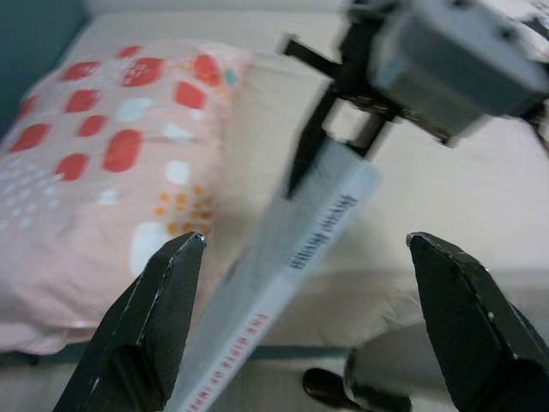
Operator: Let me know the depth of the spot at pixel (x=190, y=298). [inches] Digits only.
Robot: 3.8
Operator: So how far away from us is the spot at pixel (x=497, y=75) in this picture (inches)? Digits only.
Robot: 4.3
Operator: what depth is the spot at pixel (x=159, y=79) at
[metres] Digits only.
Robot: 0.576
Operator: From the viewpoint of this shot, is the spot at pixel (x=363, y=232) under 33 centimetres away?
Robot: no
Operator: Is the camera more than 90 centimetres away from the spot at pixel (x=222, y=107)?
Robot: no
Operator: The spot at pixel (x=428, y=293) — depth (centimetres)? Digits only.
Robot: 9.7
